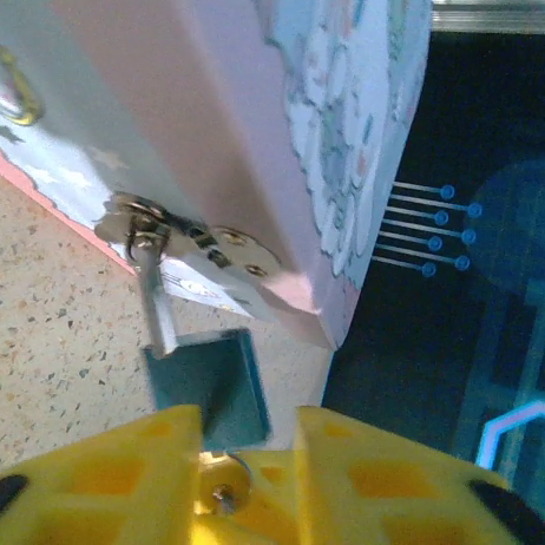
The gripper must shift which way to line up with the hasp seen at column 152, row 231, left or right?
left
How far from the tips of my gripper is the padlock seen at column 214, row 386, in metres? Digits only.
0.01
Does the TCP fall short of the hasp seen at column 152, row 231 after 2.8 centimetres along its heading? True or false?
False.
